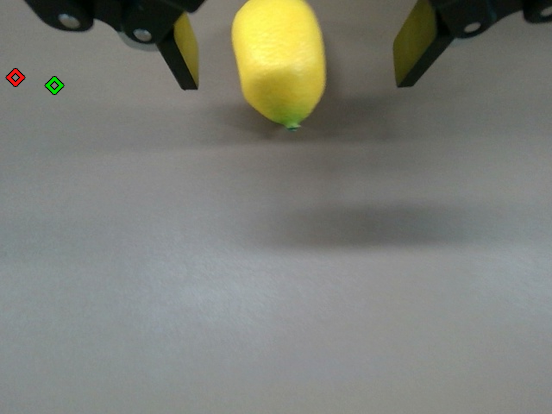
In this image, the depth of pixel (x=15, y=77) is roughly 259 mm.
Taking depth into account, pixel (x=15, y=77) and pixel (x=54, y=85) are 32 mm apart.
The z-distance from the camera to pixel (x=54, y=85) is 257 mm.
